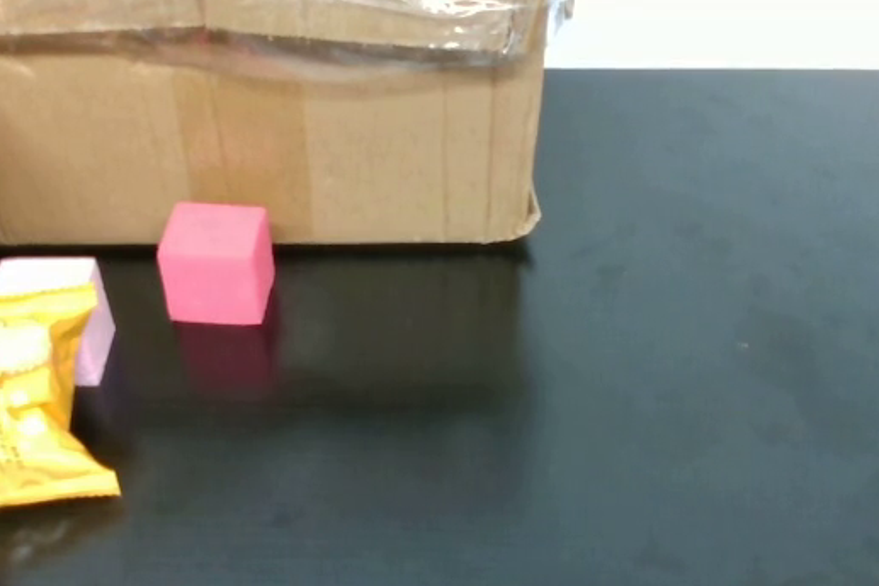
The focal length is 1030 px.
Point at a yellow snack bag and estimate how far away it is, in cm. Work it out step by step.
Location: (9, 450)
Endpoints: (3, 300), (27, 504)
Span in pixels = sqrt((27 - 3)**2 + (504 - 300)**2) = 205 px
Actual span ~ 7.1 cm
Distance from the camera = focal length * actual span / span in pixels = 1030 * 7.1 / 205 = 35.7 cm
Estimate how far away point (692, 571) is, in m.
0.35
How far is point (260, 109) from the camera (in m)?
0.42
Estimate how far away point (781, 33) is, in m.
0.65
